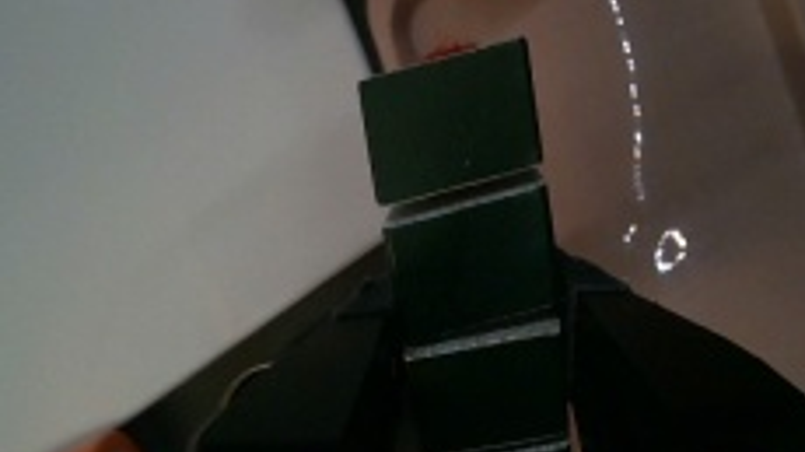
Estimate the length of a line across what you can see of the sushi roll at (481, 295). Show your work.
Actual size ≈ 3.4 cm
Opposite edges: (396, 309), (562, 283)
Apparent size = √((562 − 396)² + (309 − 283)²) = 168 px
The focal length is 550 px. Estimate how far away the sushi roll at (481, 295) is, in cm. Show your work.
Depth = focal length × actual size / apparent size = 550 × 3.4 / 168 = 11.1 cm
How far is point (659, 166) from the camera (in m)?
0.221
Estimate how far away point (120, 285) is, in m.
0.269
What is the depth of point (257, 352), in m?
0.260
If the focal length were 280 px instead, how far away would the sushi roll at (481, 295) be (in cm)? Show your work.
Depth = focal length × actual size / apparent size = 280 × 3.4 / 168 = 5.7 cm
